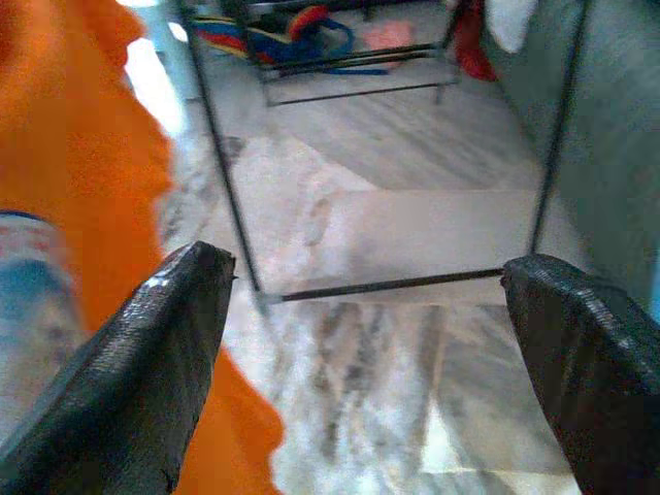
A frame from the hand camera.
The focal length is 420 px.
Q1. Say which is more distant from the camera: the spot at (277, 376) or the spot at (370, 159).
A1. The spot at (370, 159).

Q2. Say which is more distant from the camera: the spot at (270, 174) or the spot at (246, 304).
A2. The spot at (270, 174).

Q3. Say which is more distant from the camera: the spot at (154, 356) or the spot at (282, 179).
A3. The spot at (282, 179).

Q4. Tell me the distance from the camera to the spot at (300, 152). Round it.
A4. 43 inches.

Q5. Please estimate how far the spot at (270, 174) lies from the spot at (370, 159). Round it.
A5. 10 inches.

